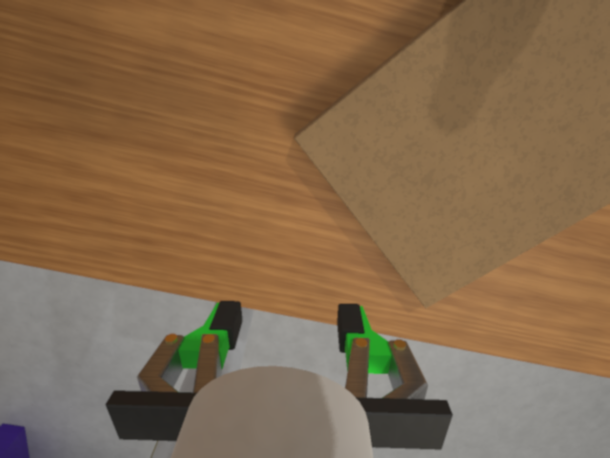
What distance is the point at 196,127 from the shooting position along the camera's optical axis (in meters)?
0.24

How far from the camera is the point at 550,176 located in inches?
9.03

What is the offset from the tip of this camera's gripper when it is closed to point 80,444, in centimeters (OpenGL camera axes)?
(-121.7, -113.3, -165.0)

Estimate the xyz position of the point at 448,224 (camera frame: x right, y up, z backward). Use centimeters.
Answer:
(10.6, 0.3, -24.4)

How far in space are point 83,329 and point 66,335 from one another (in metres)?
0.09

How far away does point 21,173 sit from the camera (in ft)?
0.83

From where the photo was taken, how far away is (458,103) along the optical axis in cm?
21.1

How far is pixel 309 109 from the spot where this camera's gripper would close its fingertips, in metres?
0.14

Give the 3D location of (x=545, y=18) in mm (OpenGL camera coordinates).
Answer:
(139, 122, -192)

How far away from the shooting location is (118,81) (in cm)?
22.6

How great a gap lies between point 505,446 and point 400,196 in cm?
221.8

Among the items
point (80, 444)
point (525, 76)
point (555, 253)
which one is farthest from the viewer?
point (80, 444)

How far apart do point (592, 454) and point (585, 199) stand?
2.45 m

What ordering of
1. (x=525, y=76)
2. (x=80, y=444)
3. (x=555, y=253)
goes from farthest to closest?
(x=80, y=444), (x=555, y=253), (x=525, y=76)

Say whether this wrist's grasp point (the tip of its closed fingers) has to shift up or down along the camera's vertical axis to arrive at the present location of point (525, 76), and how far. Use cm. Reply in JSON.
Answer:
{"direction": "up", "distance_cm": 13.3}

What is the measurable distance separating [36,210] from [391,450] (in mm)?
2098

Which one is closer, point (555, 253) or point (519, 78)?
point (519, 78)

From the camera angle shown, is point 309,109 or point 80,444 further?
point 80,444

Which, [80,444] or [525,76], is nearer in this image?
[525,76]

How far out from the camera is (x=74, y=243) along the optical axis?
276 millimetres

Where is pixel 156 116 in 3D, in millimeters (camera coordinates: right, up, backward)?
(-105, 79, -235)

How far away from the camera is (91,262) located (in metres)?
0.28

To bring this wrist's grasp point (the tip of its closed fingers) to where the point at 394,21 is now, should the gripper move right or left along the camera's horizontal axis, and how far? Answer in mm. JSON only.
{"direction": "right", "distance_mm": 64}

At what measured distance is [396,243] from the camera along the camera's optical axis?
0.25 meters

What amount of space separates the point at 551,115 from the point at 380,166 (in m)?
0.11

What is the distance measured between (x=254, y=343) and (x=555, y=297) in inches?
54.31

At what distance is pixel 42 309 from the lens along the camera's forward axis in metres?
1.44
